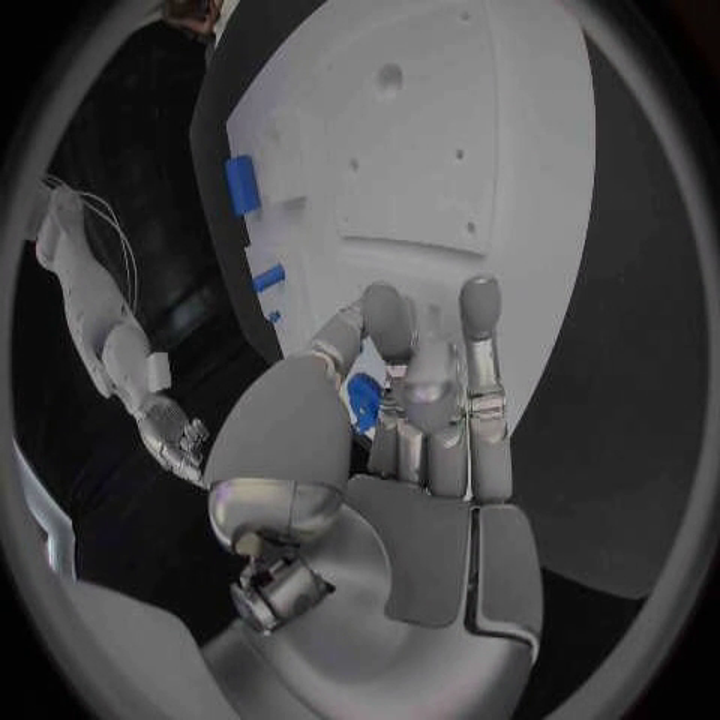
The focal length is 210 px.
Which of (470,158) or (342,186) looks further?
(342,186)

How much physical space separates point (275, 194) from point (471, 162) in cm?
15.6

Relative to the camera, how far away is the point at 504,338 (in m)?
0.107

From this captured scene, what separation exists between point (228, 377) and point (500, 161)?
4.885 ft

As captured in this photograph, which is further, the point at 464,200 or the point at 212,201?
the point at 212,201

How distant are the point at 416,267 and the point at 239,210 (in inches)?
8.61

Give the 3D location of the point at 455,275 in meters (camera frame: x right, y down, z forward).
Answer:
(0.054, -0.040, 0.110)

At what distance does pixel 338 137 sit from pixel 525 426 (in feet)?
0.711

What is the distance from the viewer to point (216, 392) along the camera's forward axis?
108.9cm

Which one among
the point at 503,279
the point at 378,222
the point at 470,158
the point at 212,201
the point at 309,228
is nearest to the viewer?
the point at 470,158

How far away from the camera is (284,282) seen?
0.741ft

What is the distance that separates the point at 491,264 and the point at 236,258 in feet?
1.489

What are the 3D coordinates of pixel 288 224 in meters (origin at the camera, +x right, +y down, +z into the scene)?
(-0.080, -0.115, 0.189)

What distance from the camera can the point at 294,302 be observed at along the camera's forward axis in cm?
23.0

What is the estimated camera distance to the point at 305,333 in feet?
0.834

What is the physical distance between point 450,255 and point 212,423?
1225mm

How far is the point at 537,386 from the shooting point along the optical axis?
0.348 ft

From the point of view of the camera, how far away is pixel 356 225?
0.132m

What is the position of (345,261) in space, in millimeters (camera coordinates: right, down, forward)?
(-15, -64, 158)

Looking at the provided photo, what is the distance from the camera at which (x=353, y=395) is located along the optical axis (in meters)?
0.233

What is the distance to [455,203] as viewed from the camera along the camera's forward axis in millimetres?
88

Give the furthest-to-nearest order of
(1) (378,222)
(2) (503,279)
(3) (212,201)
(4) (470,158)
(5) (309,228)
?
(3) (212,201) > (5) (309,228) > (1) (378,222) > (2) (503,279) > (4) (470,158)

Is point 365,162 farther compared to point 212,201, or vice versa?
point 212,201
